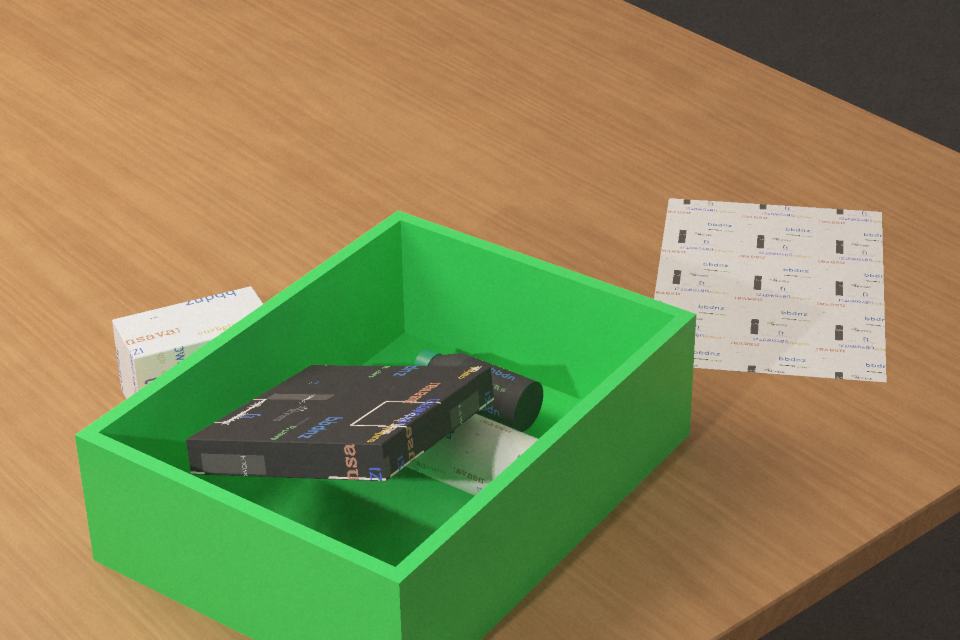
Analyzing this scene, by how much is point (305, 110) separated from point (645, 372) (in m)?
0.74

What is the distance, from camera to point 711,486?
163.8 cm

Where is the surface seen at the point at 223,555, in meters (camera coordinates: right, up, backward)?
(-0.185, -0.170, -1.463)

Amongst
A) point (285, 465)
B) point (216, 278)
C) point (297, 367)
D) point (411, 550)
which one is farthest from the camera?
point (216, 278)

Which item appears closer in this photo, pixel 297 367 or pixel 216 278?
pixel 297 367

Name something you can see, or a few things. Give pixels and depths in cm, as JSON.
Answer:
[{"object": "box", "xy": [342, 422], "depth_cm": 149.4}]

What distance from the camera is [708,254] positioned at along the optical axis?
1.94 meters

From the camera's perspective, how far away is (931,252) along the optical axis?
193.8 cm

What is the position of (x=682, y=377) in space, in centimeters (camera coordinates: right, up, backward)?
(16.5, -4.7, -164.8)

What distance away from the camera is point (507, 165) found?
2.09 meters

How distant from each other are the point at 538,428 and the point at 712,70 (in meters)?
0.71

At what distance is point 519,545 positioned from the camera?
1.49m

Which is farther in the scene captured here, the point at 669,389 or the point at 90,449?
the point at 669,389

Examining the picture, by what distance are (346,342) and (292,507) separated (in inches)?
7.50

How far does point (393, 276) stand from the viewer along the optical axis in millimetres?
1782

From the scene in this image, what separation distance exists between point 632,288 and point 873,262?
0.23 metres

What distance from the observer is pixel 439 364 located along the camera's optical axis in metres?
1.72

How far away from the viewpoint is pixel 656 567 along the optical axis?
1.55m
